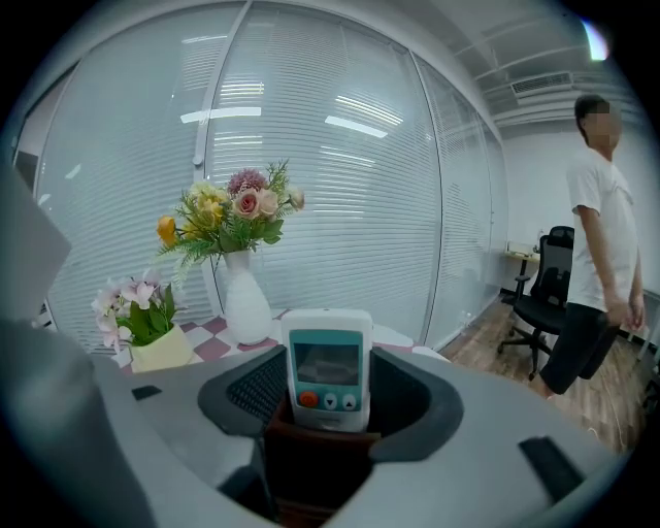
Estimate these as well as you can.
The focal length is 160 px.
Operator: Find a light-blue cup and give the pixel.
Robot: Can't see any light-blue cup
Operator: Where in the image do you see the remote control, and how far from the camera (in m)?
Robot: (328,366), 0.092 m
